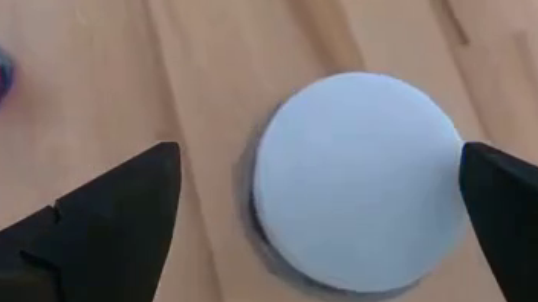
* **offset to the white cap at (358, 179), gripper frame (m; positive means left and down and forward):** -0.007, 0.005, 0.000
